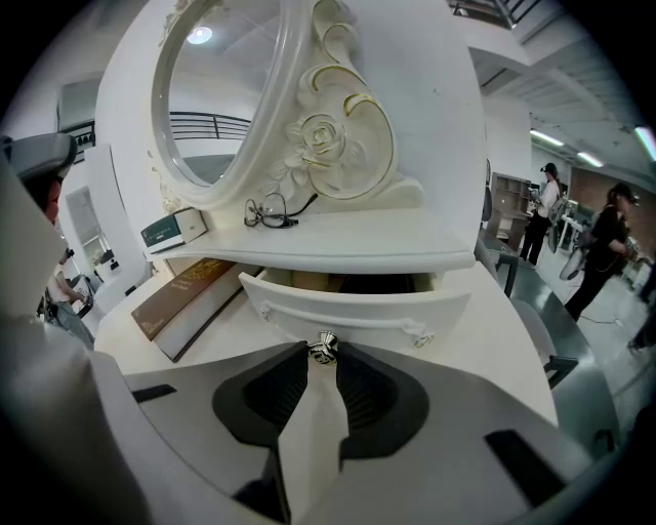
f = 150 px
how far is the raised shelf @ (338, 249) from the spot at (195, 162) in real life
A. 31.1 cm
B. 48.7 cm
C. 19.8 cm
B. 48.7 cm
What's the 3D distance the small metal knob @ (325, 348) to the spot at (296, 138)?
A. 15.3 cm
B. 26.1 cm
B. 26.1 cm
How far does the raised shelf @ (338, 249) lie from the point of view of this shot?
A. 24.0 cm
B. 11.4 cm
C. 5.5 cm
B. 11.4 cm
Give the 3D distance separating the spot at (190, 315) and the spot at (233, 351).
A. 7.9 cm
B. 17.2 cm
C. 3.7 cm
A. 7.9 cm
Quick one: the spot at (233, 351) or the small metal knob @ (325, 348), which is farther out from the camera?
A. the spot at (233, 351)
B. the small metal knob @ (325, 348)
A. the spot at (233, 351)
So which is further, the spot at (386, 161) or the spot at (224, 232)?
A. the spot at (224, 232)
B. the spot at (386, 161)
A. the spot at (224, 232)
